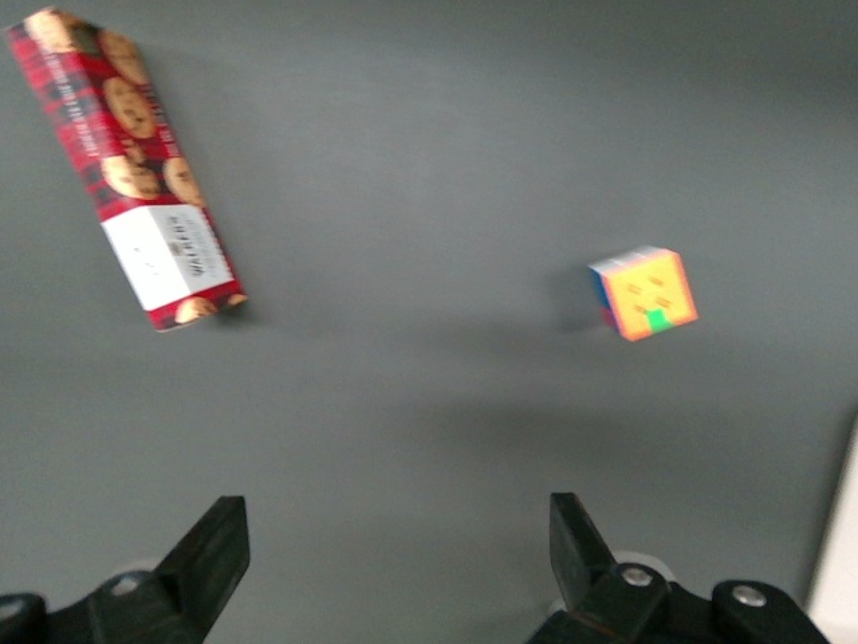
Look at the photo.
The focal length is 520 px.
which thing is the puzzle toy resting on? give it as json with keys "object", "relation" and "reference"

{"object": "puzzle toy", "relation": "on", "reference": "grey surface"}

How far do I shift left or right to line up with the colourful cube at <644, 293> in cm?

right by 17.7 centimetres

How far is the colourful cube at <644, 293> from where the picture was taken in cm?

roughly 40.1 centimetres

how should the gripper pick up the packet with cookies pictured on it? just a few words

gently, across its narrow width

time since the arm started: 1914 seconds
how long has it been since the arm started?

it's been 1914 seconds since the arm started.

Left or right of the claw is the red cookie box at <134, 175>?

left

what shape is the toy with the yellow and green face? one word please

cube

